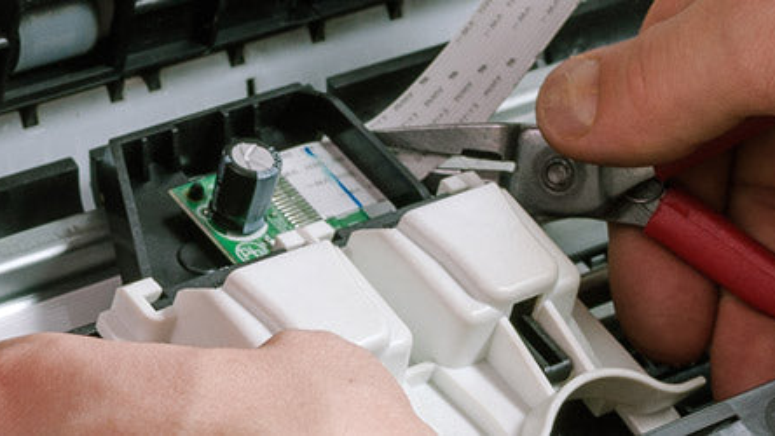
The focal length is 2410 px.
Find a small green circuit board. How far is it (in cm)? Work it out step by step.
Pixel: (274, 218)
Edges: (180, 208), (365, 220)
Span in the image = sqrt((365 - 180)**2 + (220 - 208)**2) = 185 px
Actual span ~ 3.8 cm
Distance = focal length * actual span / span in the image = 2410 * 3.8 / 185 = 49.5 cm
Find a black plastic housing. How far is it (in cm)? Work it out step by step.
Pixel: (198, 156)
Edges: (107, 215), (365, 128)
Span in the image = sqrt((365 - 107)**2 + (215 - 128)**2) = 272 px
Actual span ~ 5.6 cm
Distance = focal length * actual span / span in the image = 2410 * 5.6 / 272 = 49.6 cm
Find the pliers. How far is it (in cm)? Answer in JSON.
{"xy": [653, 215], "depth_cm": 48.1}
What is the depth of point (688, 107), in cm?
46.8
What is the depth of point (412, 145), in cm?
49.4
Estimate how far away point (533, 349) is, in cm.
44.6
